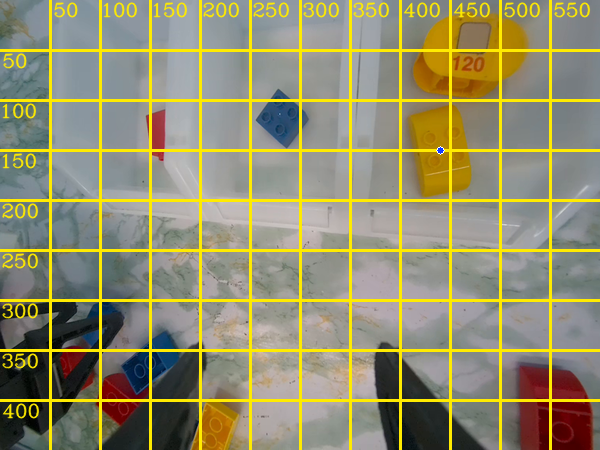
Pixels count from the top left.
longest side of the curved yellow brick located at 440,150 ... 6.1 cm
